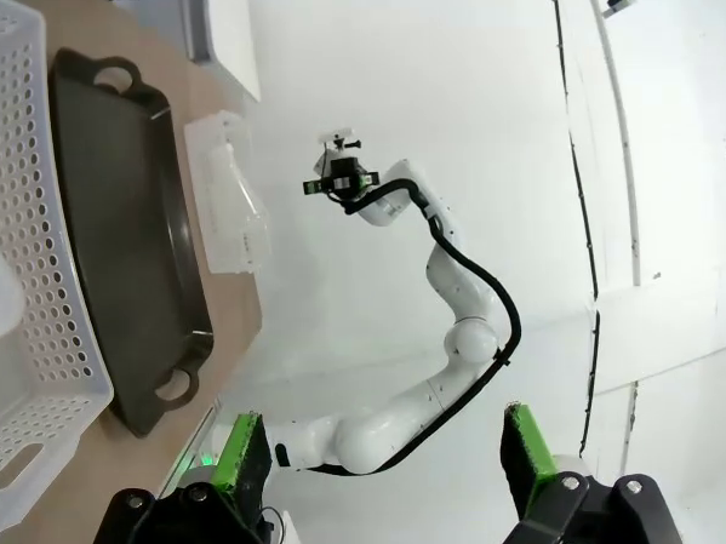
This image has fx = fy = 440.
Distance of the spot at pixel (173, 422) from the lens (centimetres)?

roughly 49.0 centimetres

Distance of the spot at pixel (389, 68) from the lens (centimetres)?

roughly 143.4 centimetres

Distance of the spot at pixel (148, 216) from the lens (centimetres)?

roughly 52.3 centimetres

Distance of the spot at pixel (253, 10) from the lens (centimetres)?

roughly 141.2 centimetres

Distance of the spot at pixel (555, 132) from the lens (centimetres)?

roughly 143.0 centimetres

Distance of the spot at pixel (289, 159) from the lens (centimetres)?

roughly 154.1 centimetres

